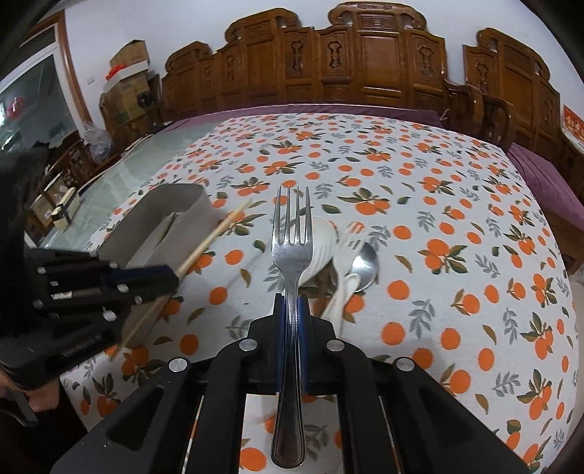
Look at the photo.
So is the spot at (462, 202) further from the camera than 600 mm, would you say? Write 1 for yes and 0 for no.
0
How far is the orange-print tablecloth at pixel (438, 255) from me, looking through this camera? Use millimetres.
199 mm
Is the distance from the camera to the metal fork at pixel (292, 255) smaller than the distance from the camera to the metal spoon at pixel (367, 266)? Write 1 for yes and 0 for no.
1
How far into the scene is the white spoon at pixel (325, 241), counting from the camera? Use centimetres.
20.5 cm
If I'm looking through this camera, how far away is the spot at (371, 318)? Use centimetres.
17.3 cm
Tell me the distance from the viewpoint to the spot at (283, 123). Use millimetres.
524 mm
